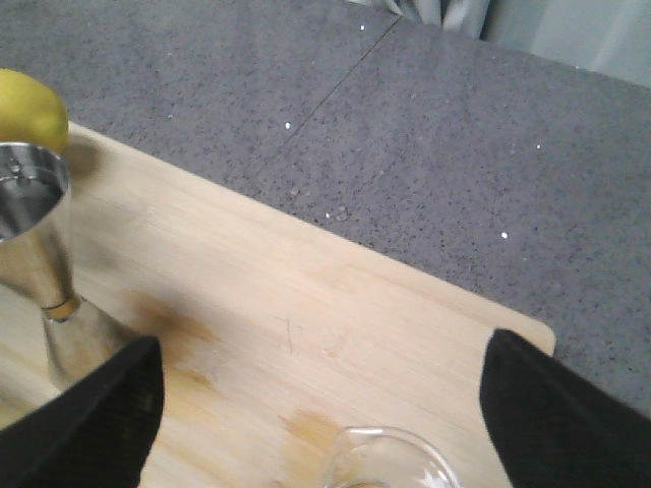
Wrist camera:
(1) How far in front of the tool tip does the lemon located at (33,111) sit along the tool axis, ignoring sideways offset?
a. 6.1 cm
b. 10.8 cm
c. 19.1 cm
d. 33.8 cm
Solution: c. 19.1 cm
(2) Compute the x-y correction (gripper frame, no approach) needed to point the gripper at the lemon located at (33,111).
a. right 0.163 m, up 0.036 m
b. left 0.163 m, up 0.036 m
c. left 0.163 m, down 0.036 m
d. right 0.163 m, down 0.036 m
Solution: b. left 0.163 m, up 0.036 m
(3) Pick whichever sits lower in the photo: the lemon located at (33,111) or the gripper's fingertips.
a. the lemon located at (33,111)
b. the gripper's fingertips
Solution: b. the gripper's fingertips
